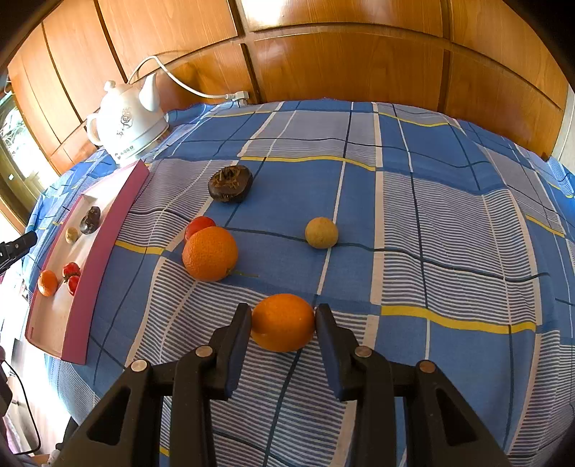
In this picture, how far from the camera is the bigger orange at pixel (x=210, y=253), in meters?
Close to 0.14 meters.
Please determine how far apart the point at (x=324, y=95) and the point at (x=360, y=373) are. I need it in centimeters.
My estimate is 47 centimeters.
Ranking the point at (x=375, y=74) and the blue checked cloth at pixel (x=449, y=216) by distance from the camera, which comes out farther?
It's the point at (x=375, y=74).
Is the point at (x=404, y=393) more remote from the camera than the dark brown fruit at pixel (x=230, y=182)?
Nope
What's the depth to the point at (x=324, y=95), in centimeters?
I'd say 36 centimeters.
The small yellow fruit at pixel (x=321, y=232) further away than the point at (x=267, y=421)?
Yep
